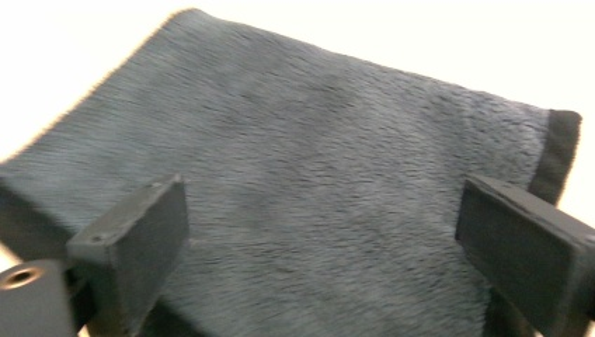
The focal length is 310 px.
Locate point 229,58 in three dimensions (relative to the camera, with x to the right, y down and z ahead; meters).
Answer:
(-0.041, -0.068, 0.187)

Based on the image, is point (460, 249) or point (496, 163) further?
point (496, 163)

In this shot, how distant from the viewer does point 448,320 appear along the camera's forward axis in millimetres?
94

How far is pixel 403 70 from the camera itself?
17.3 centimetres

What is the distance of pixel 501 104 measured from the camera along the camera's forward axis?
0.497 feet

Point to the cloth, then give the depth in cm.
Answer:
(316, 132), 15.4 cm

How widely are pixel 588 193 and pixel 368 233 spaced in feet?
0.330

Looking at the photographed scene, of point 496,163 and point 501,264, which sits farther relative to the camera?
point 496,163

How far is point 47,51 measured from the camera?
0.201 metres

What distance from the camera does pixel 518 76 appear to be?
167 mm

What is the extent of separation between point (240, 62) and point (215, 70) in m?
0.016

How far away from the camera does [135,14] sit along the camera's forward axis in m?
0.219

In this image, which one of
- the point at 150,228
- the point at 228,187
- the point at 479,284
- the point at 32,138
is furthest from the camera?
the point at 32,138

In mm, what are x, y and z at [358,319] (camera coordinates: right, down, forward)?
(20, 49, 99)

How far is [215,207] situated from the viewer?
124 mm

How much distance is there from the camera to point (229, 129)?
157 millimetres

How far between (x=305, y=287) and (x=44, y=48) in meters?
0.230

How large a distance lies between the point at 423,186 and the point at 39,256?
0.151m
